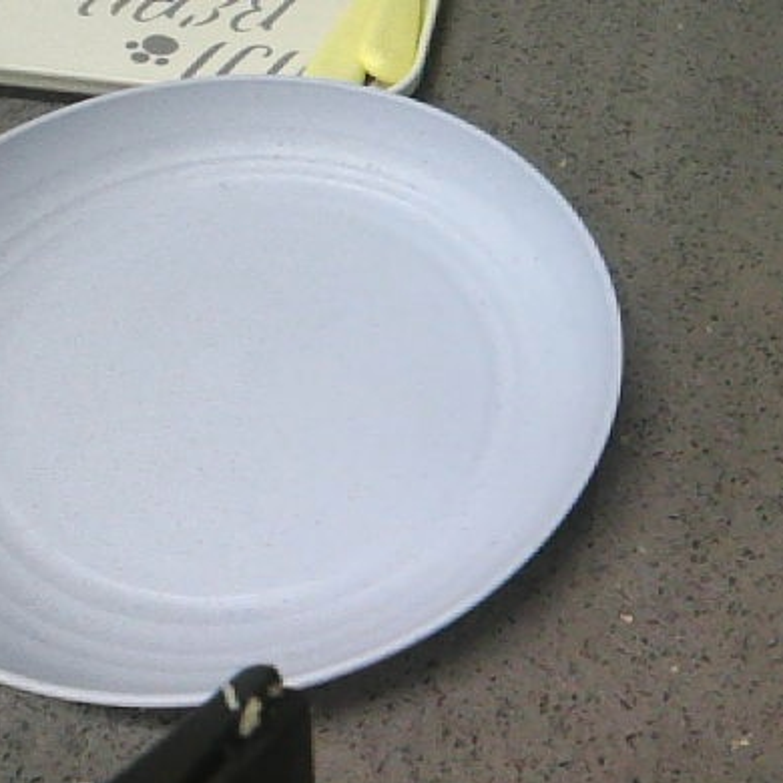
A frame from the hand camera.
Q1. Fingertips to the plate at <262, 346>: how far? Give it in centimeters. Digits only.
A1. 23

